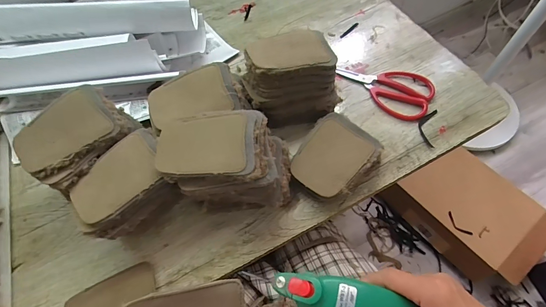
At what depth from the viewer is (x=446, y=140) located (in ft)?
1.613

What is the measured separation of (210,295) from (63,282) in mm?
266

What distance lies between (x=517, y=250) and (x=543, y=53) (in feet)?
3.042

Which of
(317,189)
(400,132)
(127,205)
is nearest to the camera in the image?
(127,205)

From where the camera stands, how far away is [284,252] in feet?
1.502

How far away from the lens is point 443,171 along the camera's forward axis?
0.892m

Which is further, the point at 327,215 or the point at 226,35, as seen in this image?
the point at 226,35

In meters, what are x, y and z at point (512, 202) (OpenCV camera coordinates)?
(0.670, 0.138, 0.863)

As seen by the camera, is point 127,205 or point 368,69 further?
point 368,69

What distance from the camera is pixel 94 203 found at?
37.8 centimetres

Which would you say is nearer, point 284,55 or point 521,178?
point 284,55

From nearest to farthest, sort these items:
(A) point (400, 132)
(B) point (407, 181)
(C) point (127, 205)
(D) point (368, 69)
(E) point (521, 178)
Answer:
(C) point (127, 205), (A) point (400, 132), (D) point (368, 69), (B) point (407, 181), (E) point (521, 178)

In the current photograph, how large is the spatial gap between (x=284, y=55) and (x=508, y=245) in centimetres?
80.2

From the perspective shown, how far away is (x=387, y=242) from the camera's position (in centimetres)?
94.0

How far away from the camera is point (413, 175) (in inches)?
35.31

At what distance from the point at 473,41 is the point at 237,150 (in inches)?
55.86

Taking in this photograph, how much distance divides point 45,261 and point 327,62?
49.7 cm

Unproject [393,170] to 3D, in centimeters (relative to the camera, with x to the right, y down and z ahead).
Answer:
(18.4, 2.6, 47.2)

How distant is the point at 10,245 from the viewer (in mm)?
446

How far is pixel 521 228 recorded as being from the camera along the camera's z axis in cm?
84.0

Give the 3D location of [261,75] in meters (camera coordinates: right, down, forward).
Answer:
(-0.016, -0.112, 0.440)

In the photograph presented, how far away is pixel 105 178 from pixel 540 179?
4.141 feet

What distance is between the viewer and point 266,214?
449 mm
